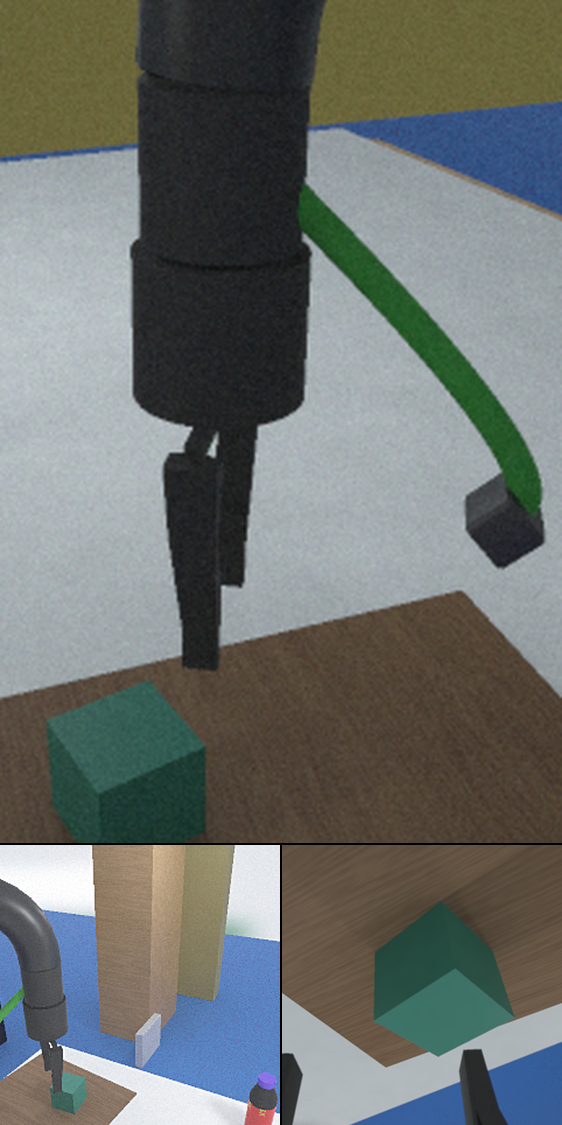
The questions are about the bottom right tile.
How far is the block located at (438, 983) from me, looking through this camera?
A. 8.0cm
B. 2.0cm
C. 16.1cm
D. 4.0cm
C
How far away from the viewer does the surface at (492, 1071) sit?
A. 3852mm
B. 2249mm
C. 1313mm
B
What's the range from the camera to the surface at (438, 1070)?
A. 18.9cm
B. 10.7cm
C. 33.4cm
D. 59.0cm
C
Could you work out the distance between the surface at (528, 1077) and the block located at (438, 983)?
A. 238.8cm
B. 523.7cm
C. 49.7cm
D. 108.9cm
A
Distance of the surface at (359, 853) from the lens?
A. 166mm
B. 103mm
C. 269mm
A
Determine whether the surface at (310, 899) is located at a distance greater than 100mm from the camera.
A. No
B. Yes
B
